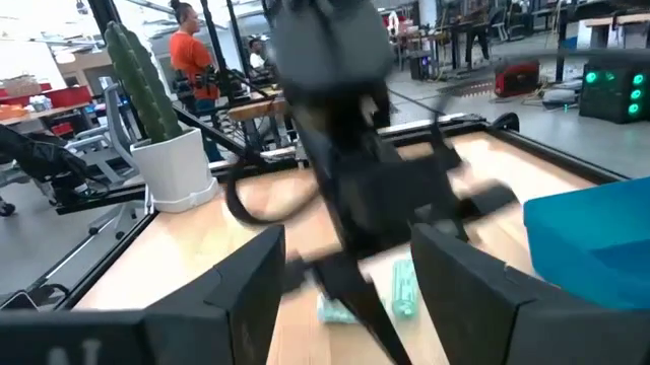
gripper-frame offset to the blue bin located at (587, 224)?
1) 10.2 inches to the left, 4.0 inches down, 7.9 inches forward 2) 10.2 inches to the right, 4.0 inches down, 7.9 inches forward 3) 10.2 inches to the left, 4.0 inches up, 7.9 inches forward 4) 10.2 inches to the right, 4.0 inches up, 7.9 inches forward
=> 2
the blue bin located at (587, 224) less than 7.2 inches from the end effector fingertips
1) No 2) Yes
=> 1
